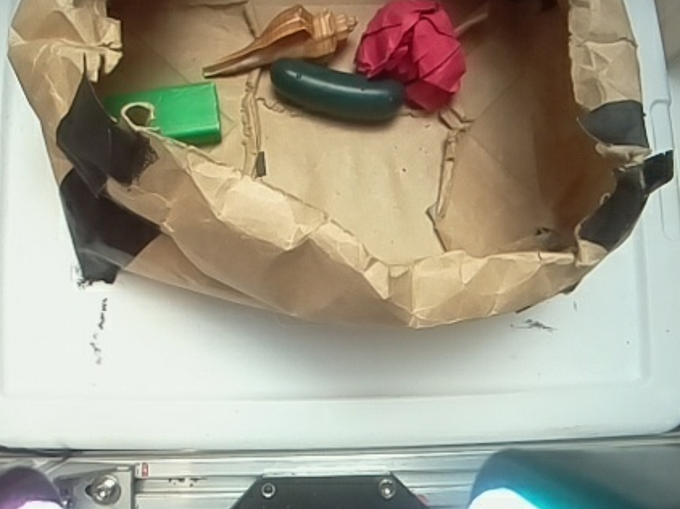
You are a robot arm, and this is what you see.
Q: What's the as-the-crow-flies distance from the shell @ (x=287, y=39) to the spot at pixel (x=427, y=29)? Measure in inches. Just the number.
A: 2.9
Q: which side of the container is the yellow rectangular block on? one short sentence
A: the rectangular block is actually green, and it's on the left side.
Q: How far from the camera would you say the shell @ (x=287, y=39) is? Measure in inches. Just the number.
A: 11.7
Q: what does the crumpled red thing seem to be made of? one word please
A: paper
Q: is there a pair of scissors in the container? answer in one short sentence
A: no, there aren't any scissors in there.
